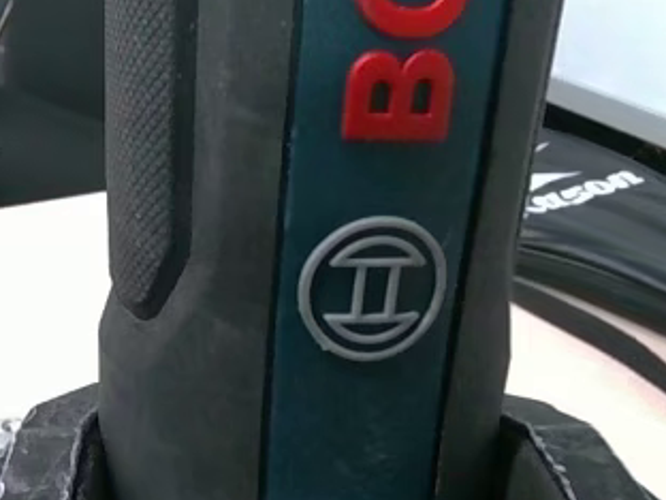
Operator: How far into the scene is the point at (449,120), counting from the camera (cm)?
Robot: 6.4
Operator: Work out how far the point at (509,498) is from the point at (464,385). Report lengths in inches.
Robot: 0.6
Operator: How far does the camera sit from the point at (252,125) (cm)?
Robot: 6.1
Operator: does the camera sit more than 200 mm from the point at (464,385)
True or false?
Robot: false
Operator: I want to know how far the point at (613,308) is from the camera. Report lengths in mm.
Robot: 551
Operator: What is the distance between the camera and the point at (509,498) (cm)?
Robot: 8.0
